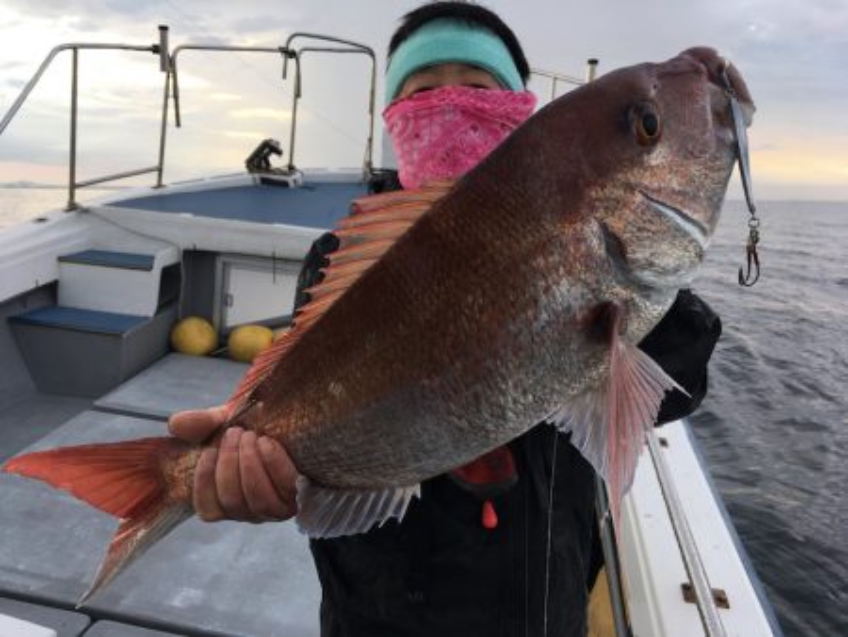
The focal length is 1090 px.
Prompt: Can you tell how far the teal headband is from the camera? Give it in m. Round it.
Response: approximately 1.4 meters

